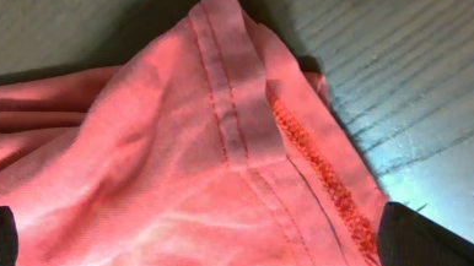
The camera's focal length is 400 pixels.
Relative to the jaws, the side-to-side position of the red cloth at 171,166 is 0.008 m to the left.
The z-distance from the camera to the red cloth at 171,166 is 0.133 m.
